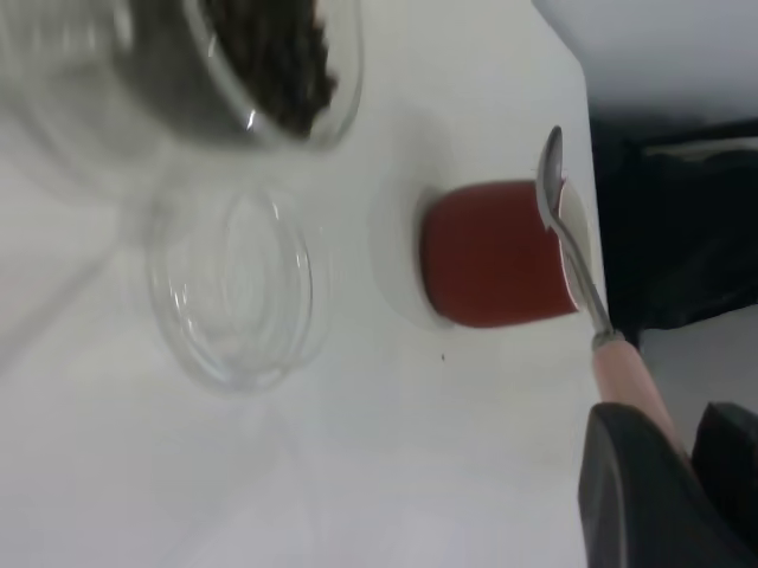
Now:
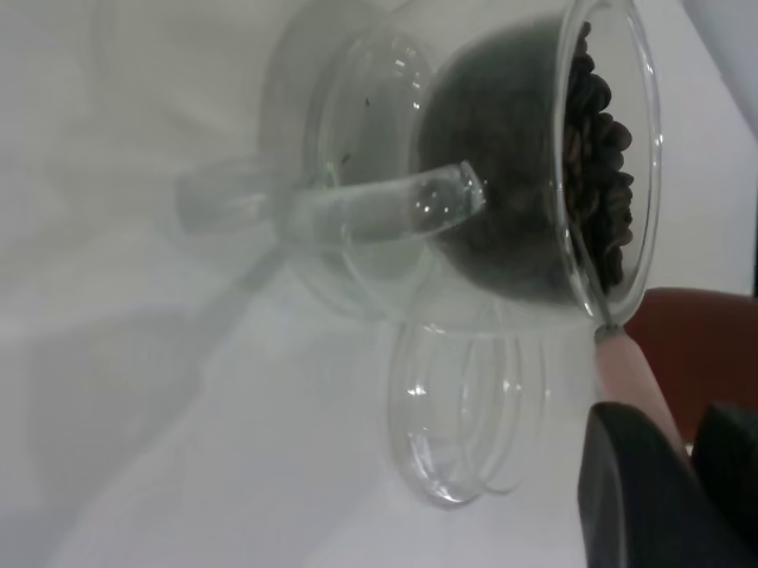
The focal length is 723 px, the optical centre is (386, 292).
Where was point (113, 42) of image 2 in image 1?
out of view
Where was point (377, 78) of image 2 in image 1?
out of view
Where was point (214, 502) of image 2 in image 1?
out of view
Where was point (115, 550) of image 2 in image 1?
out of view
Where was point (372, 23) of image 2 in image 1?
out of view
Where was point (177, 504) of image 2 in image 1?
out of view
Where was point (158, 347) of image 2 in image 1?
out of view
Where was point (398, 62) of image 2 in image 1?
out of view
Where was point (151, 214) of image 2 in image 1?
out of view
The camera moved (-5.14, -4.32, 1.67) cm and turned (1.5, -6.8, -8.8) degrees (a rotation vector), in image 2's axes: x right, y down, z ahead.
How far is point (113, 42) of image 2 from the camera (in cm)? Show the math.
Same point in image 1: out of view, so can't triangulate
Depth by eye ≈ 16.3 cm
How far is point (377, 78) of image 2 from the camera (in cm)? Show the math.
Same point in image 1: out of view, so can't triangulate
Depth by eye ≈ 23.9 cm
